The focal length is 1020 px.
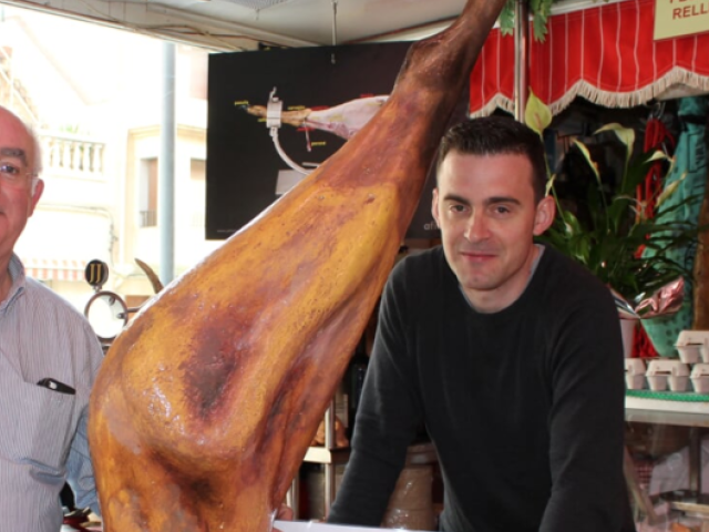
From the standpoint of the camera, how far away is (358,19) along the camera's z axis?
516cm

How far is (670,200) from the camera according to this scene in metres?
4.04

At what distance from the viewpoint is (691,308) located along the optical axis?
396cm

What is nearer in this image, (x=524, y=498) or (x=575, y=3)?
(x=524, y=498)

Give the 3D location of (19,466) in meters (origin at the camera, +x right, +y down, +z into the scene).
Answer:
(-0.64, 0.38, 1.89)

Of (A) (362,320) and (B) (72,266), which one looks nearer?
(A) (362,320)

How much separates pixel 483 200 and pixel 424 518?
2862 millimetres

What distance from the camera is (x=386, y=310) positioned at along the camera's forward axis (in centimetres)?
196

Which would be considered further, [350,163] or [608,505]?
[608,505]

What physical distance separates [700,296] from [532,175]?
254cm

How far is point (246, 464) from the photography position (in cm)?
85

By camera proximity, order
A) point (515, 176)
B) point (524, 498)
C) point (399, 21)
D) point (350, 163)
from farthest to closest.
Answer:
point (399, 21)
point (524, 498)
point (515, 176)
point (350, 163)

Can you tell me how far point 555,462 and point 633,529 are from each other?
478mm

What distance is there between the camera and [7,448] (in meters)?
1.88

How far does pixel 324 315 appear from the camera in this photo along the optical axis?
2.72ft

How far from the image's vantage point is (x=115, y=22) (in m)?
4.73

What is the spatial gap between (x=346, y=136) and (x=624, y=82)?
4.30 ft

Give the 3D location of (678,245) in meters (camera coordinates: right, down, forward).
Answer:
(1.00, -0.07, 3.31)

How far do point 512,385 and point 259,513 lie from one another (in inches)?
40.2

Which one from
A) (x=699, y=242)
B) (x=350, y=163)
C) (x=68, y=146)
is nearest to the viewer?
(x=350, y=163)

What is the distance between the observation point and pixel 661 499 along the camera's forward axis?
132 inches

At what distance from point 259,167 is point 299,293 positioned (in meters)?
4.12

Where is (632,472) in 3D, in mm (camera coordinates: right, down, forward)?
(759, 570, 2925)
